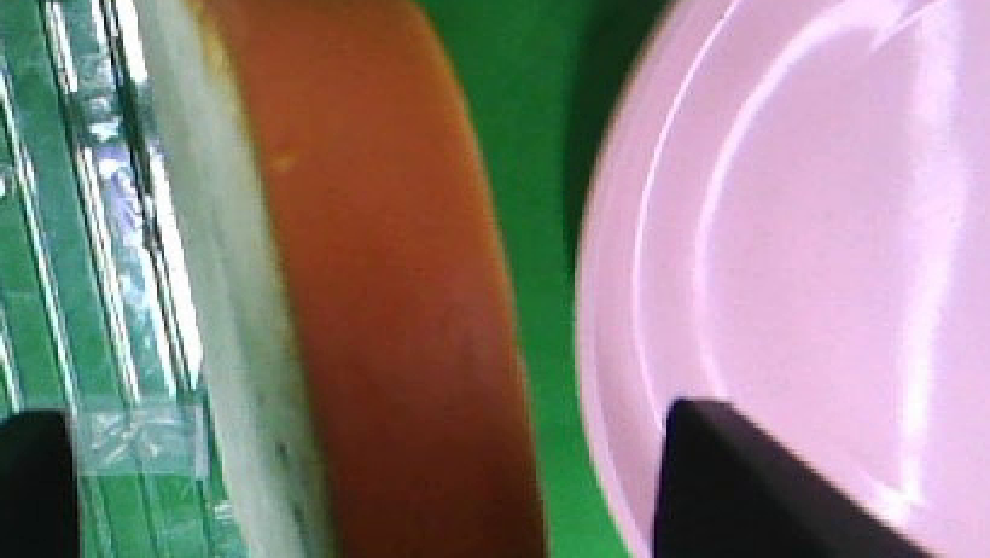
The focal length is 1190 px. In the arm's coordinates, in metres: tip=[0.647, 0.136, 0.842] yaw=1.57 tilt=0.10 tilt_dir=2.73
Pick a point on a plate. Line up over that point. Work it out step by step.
Plate: pixel (863, 223)
Where the gripper would land: (361, 489)
Gap right in the image ≈ 0.100 m
Gap up in the image ≈ -0.004 m
Image right, in the arm's axes = (cos(yaw), sin(yaw)) = (cos(1.57), sin(1.57)) = (0.001, 1.000)
Image up, in the arm's axes = (-sin(yaw), cos(yaw)) = (-1.000, 0.001)
Move = gap right * image right + gap up * image up = 0.100 * (0.001, 1.000) + (-0.004) * (-1.000, 0.001) = (0.004, 0.100) m
New position = tip + move = (0.647, 0.136) + (0.004, 0.100) = (0.651, 0.236) m
Distance to move = sqrt(0.004^2 + 0.100^2) = 0.100 m
Lined up before the move (within 0.02 m)? 0.100 >= 0.02, so no
